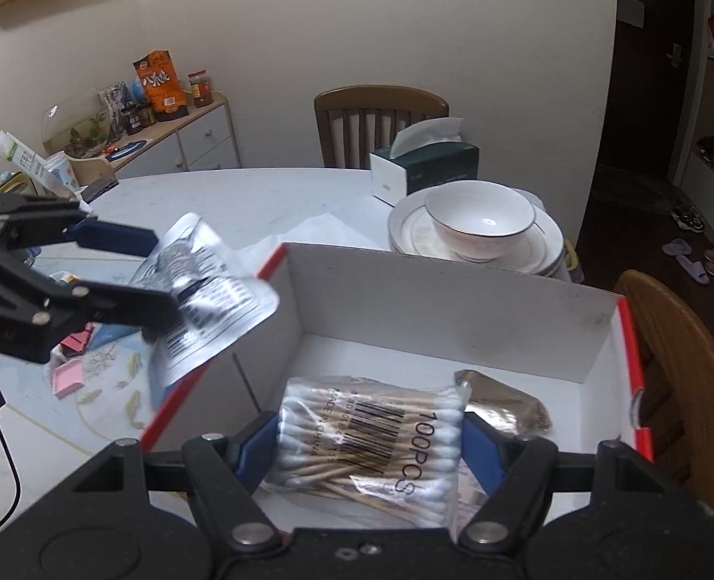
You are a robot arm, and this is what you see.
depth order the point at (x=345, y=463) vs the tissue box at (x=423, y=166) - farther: The tissue box at (x=423, y=166)
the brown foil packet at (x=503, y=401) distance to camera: 265 millimeters
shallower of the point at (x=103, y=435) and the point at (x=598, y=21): The point at (x=103, y=435)
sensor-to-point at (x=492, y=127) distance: 1159 millimeters
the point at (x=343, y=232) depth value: 536 millimeters
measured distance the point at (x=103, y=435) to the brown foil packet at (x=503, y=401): 366 millimeters
